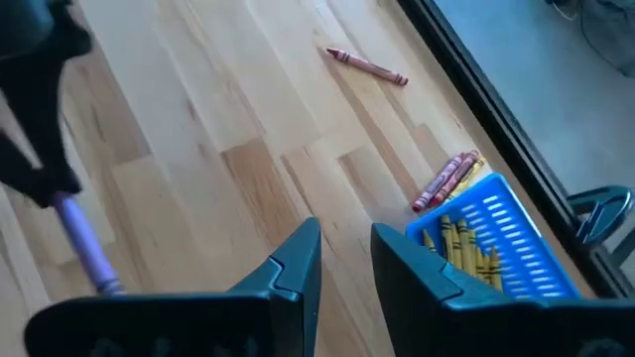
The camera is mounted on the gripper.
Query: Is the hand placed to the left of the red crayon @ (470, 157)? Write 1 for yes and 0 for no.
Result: 1
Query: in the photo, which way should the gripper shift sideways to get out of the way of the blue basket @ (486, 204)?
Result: left
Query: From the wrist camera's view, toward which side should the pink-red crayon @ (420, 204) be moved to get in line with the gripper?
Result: left
